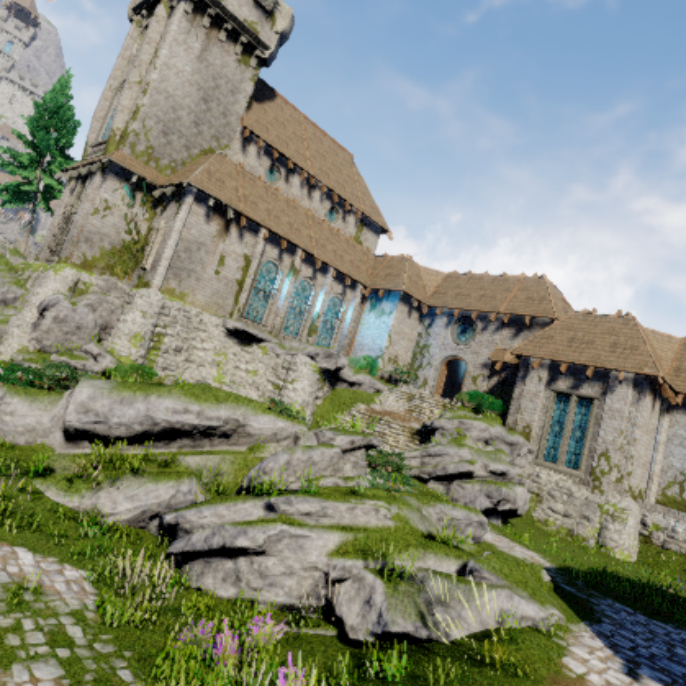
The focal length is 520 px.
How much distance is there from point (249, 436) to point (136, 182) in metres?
17.5

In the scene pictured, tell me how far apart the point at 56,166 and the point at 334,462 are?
2985 centimetres

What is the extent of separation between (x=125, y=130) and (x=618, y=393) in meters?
27.8

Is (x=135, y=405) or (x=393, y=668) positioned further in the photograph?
(x=135, y=405)

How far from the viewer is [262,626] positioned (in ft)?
33.0

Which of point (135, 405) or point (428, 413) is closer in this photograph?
point (135, 405)

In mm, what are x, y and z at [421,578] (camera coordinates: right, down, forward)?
(1424, 4303, 10133)

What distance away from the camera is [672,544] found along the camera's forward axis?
2273cm

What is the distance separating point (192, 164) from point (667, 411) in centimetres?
2759

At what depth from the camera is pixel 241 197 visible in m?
28.5

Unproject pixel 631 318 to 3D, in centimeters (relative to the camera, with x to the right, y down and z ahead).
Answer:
(1440, -135, 2684)

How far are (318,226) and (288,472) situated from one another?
2295cm

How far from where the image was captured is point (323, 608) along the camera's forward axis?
11244 millimetres

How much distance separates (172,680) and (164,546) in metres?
5.83

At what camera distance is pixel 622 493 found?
23790 mm

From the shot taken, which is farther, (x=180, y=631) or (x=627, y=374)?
(x=627, y=374)

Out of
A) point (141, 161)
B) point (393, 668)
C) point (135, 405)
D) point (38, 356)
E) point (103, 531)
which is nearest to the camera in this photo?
point (393, 668)

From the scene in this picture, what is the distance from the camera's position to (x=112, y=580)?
35.1 ft

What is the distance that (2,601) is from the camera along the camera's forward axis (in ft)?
28.4

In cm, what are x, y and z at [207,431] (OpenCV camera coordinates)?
(-413, 261, 1594)

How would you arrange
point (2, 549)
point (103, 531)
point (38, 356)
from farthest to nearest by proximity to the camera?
1. point (38, 356)
2. point (103, 531)
3. point (2, 549)

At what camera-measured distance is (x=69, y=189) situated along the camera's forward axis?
94.0 feet

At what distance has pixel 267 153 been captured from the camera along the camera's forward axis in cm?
3271
